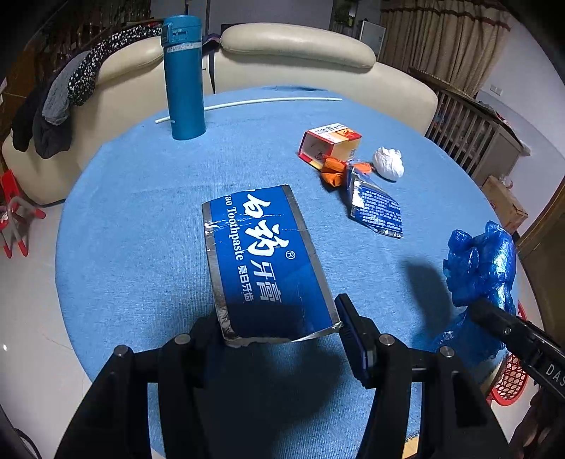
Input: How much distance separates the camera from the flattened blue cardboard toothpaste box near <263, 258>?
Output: 10.5 cm
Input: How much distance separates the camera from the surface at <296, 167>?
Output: 28.7 cm
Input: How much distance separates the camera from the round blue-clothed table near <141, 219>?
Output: 20.5 cm
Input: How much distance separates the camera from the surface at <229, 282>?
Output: 9.7 cm
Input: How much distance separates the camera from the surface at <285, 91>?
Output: 56.0 cm
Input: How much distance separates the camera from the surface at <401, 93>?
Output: 58.2 cm
